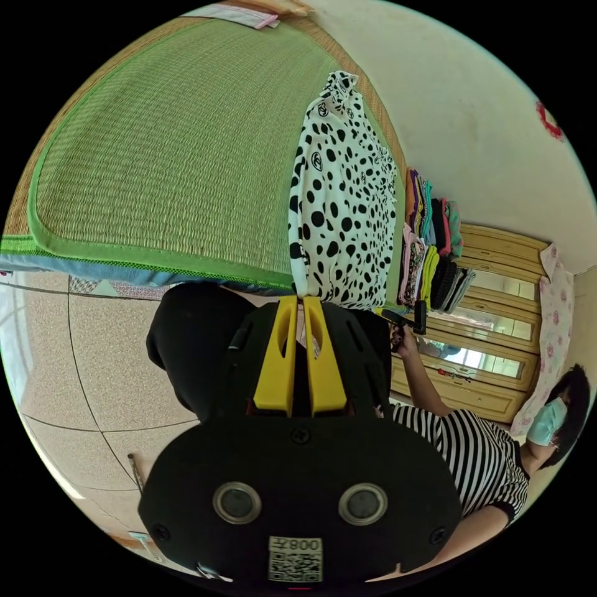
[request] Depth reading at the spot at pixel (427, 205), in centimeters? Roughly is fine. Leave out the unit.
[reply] 81
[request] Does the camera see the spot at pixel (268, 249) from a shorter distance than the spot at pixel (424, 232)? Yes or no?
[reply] Yes.
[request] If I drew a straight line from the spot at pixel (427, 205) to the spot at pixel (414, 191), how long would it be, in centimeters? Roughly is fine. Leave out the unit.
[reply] 12
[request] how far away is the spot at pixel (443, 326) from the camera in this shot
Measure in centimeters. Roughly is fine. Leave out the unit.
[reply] 140
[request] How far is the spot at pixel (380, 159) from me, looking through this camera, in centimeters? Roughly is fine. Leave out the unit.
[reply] 48
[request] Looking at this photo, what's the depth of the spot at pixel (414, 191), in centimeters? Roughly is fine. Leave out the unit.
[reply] 82
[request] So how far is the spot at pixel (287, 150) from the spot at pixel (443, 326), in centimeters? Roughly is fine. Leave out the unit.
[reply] 193
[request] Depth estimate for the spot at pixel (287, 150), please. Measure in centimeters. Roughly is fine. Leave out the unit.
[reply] 21
